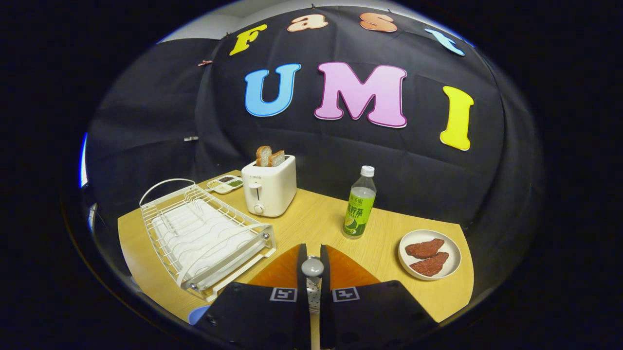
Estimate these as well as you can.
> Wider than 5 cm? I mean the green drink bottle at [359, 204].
yes
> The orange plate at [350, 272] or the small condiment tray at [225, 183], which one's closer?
the orange plate
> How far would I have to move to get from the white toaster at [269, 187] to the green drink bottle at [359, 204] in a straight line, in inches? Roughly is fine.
9 in
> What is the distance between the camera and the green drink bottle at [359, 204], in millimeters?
353 mm
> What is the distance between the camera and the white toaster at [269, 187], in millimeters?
420 mm
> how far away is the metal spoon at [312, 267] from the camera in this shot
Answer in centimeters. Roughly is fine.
10 cm
